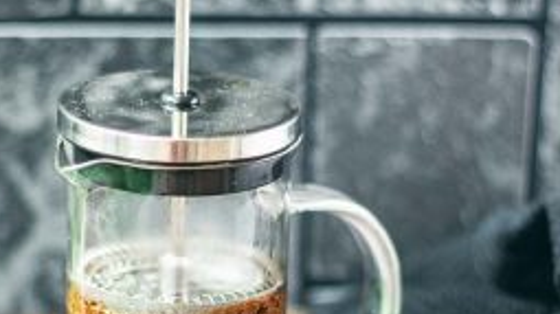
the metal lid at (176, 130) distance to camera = 808 mm
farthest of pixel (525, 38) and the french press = pixel (525, 38)
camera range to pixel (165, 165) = 806 mm
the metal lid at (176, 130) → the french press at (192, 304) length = 58 mm
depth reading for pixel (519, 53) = 1046 mm
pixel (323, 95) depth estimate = 1048 mm
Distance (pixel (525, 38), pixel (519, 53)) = 7 mm
